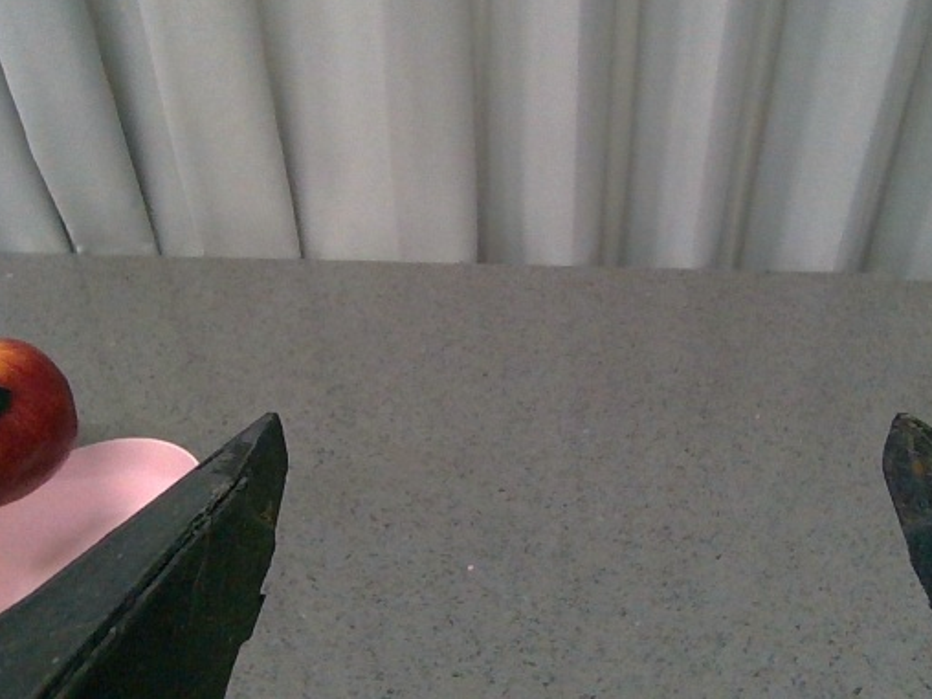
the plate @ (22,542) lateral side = Left.
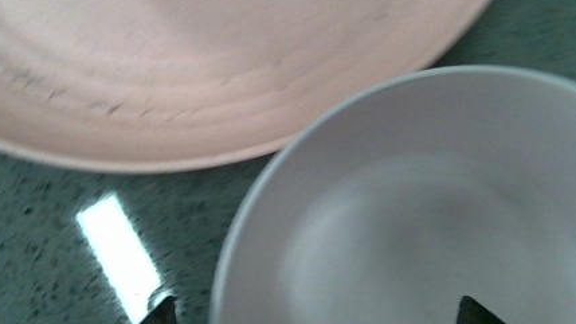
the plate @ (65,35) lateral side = Left.
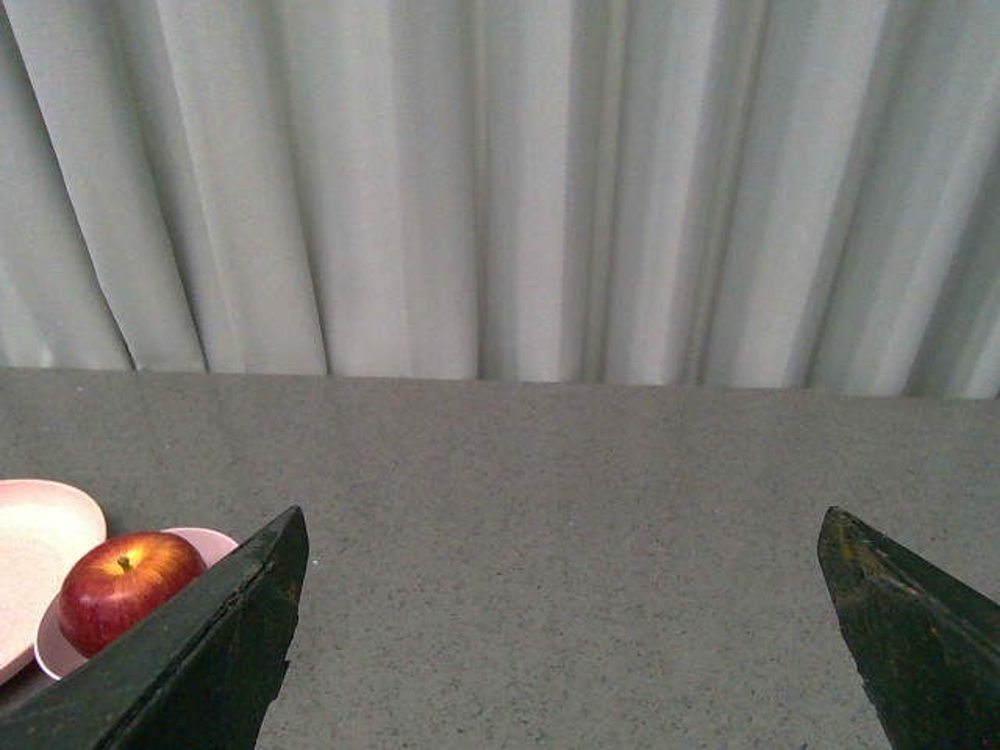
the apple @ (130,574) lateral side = Left.
